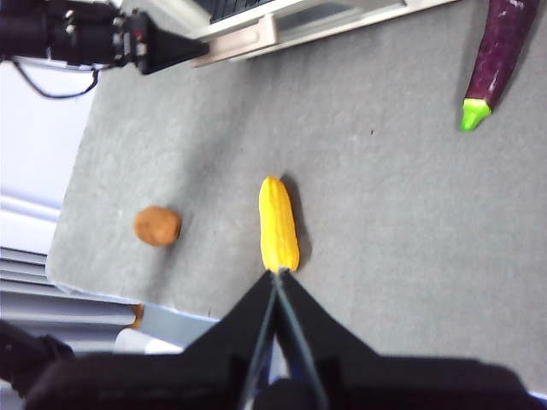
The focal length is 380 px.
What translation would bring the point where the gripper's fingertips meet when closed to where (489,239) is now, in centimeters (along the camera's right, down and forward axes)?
(19.5, 0.8, 22.9)

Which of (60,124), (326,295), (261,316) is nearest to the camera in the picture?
(261,316)

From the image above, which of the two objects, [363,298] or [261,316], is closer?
[261,316]

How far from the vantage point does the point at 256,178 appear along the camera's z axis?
56.2 cm

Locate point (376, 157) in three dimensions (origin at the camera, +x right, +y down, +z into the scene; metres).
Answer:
(0.114, -0.055, 0.456)

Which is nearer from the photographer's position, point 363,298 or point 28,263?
point 363,298

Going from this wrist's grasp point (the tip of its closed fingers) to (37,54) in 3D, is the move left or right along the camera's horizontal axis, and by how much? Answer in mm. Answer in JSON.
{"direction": "left", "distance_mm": 247}

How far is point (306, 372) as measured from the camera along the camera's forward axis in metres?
0.08

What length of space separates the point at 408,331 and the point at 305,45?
42.1 cm

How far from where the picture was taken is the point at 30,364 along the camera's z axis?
0.48m

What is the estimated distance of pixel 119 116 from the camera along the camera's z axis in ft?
2.84

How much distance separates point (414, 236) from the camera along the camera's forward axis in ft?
1.33

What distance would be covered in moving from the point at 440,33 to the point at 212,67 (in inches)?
15.95

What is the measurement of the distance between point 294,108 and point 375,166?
0.17 metres

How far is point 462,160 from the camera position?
39.6 centimetres

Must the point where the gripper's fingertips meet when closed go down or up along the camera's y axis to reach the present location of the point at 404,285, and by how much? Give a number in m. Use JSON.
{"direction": "down", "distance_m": 0.058}

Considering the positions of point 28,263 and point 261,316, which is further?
point 28,263

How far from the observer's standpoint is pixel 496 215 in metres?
0.36

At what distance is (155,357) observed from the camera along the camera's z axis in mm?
57

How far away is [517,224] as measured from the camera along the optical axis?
0.35m

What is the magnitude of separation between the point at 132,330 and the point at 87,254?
0.23 metres

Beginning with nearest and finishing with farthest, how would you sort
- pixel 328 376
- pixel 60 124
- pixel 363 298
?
pixel 328 376, pixel 363 298, pixel 60 124

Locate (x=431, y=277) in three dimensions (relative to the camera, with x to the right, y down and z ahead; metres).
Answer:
(0.149, 0.073, 0.383)

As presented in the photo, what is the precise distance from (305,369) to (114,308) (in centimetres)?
186.1

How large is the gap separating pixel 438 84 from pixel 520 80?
0.08 meters

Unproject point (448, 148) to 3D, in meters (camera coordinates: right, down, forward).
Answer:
(0.177, -0.059, 0.409)

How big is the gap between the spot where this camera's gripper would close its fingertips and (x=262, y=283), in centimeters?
1.9
